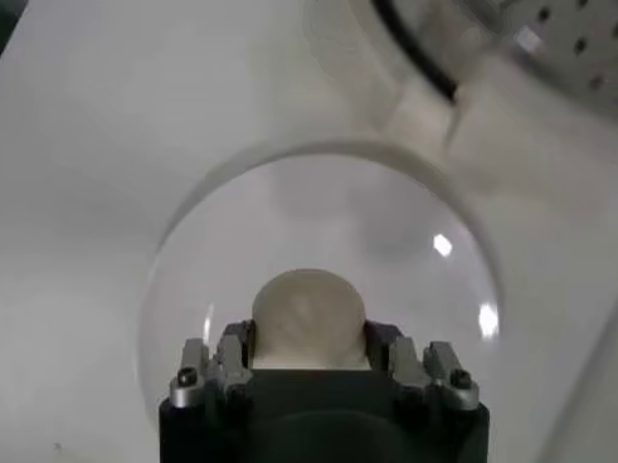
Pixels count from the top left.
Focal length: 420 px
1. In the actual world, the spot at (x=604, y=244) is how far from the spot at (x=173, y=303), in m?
roughly 0.403 m
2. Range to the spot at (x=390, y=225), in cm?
roughly 36.6 cm
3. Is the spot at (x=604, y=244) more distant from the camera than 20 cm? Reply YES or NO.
YES
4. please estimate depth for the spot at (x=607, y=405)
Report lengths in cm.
roughly 39.3 cm
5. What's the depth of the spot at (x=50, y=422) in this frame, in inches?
roughly 13.2 in
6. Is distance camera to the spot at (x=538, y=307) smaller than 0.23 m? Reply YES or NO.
NO
